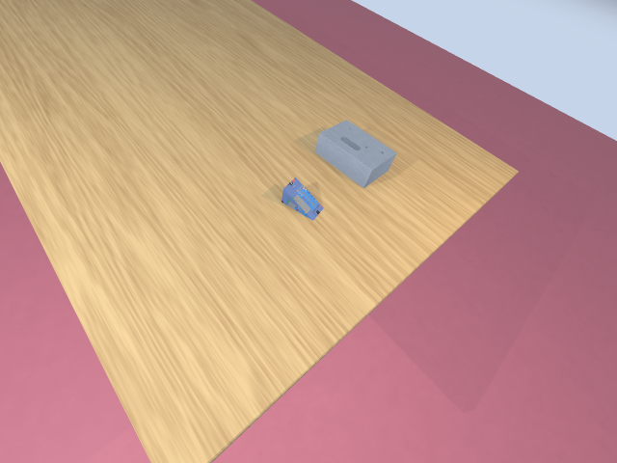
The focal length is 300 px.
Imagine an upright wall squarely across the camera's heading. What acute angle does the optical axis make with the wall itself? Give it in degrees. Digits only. 39
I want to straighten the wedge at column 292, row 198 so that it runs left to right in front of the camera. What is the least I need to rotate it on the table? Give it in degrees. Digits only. 31
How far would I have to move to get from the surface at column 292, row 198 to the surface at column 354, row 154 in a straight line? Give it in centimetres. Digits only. 19
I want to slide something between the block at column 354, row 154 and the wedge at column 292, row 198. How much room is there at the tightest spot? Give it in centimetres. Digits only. 13
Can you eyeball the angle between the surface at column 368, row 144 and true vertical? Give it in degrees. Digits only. 90
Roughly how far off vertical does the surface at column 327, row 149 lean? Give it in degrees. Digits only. 0
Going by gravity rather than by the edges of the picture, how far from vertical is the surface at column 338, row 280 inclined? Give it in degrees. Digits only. 90
